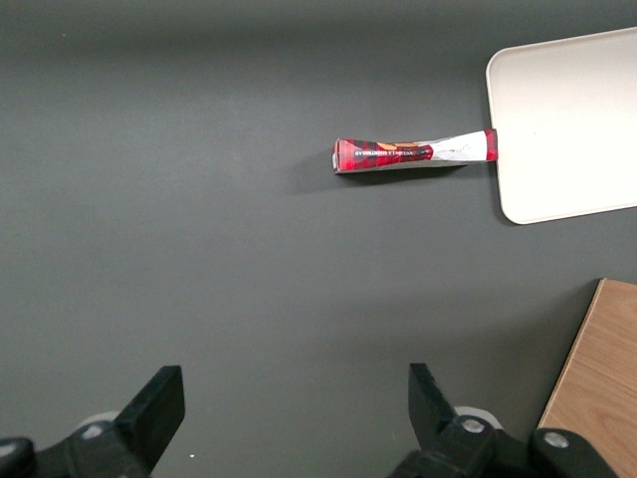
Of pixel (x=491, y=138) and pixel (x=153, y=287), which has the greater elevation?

Pixel (x=491, y=138).

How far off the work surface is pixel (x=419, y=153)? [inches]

4.3 in.

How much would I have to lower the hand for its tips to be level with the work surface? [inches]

17.1 in.

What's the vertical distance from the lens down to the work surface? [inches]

23.4 in.

